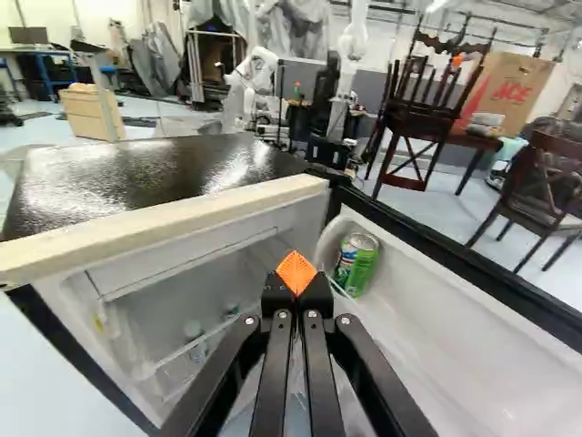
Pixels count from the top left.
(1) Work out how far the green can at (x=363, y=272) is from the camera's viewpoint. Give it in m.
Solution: About 0.374 m.
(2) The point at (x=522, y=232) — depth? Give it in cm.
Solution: About 202.9 cm.
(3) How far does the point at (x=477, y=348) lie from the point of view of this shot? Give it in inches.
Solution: About 12.0 in.
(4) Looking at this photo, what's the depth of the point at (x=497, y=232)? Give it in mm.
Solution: About 1981 mm.
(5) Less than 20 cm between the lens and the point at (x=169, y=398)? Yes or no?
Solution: No.
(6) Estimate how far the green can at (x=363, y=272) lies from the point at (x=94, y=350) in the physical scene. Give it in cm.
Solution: About 39.7 cm.
